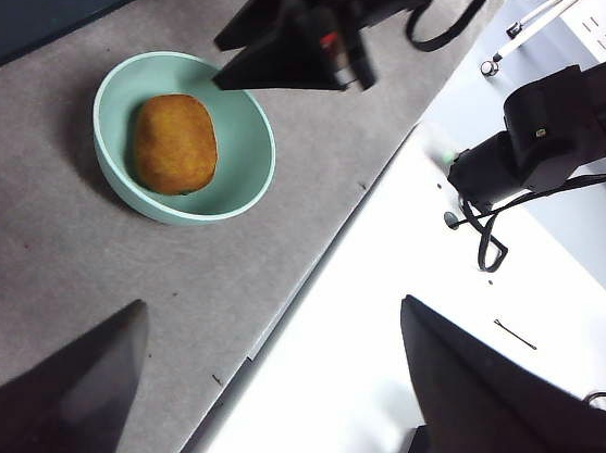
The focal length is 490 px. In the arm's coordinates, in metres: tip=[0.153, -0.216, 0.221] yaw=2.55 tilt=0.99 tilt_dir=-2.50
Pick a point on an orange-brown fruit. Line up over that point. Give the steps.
Orange-brown fruit: pixel (174, 131)
Where the gripper would land: (118, 415)
Gap right in the picture ≈ -0.002 m
Gap up in the picture ≈ 0.160 m
Picture right, in the arm's axes = (cos(yaw), sin(yaw)) = (cos(2.55), sin(2.55)) = (-0.830, 0.558)
Picture up, in the arm's axes = (-sin(yaw), cos(yaw)) = (-0.558, -0.830)
Move = gap right * picture right + gap up * picture up = -0.002 * (-0.830, 0.558) + 0.160 * (-0.558, -0.830) = (-0.088, -0.134) m
Target = tip + move = (0.153, -0.216) + (-0.088, -0.134) = (0.065, -0.350) m
Distance to move = sqrt((-0.088)^2 + (-0.134)^2) = 0.160 m
Lined up before the move (within 0.02 m)? 0.160 >= 0.02, so no
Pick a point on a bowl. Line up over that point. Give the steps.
Bowl: pixel (148, 75)
Where the gripper would land: (118, 415)
Gap right in the picture ≈ -0.023 m (as if seen from straight overhead; perspective puts the point's pixel right of the landing spot)
Gap up in the picture ≈ 0.200 m
Picture right, in the arm's axes = (cos(yaw), sin(yaw)) = (cos(2.55), sin(2.55)) = (-0.830, 0.558)
Picture up, in the arm's axes = (-sin(yaw), cos(yaw)) = (-0.558, -0.830)
Move = gap right * picture right + gap up * picture up = -0.023 * (-0.830, 0.558) + 0.200 * (-0.558, -0.830) = (-0.093, -0.179) m
Target = tip + move = (0.153, -0.216) + (-0.093, -0.179) = (0.060, -0.395) m
Distance to move = sqrt((-0.093)^2 + (-0.179)^2) = 0.202 m
Lined up before the move (within 0.02 m)? 0.202 >= 0.02, so no
